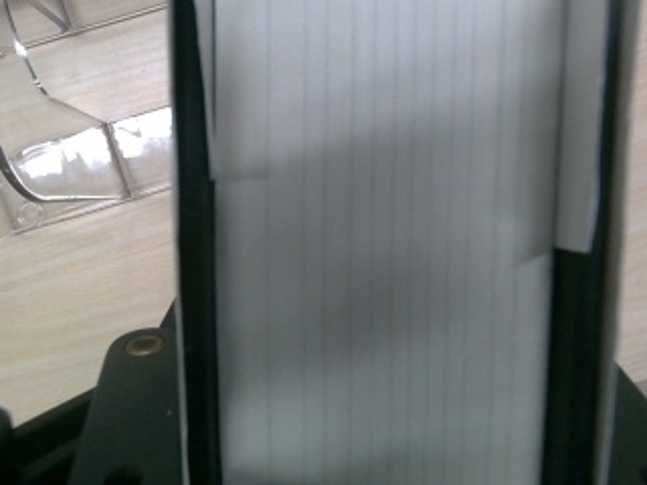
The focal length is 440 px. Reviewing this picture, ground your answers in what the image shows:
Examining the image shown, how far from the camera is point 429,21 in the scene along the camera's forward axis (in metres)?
0.055

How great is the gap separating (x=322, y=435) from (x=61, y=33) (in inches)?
10.90

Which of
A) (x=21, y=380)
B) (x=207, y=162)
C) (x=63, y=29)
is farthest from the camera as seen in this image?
(x=21, y=380)

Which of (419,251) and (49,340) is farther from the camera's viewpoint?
(49,340)

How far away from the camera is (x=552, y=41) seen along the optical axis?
57 millimetres

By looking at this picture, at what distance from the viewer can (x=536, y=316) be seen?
0.061 m

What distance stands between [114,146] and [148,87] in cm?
4.0

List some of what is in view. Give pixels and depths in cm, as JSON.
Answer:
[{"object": "white ribbed box", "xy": [383, 243], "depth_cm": 5.7}]

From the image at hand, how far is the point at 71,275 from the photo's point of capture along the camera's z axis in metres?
0.259

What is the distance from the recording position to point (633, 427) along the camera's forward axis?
0.066 m

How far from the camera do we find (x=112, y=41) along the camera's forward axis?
0.245 metres

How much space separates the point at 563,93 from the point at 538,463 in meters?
0.050

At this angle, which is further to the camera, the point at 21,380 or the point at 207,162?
the point at 21,380

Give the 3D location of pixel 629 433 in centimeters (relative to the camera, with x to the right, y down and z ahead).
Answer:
(4.3, 2.7, 6.5)

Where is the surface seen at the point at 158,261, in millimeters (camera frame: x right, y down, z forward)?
(-104, 12, 268)

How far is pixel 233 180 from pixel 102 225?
0.785 ft

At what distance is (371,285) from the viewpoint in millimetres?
58

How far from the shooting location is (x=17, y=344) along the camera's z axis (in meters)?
0.258
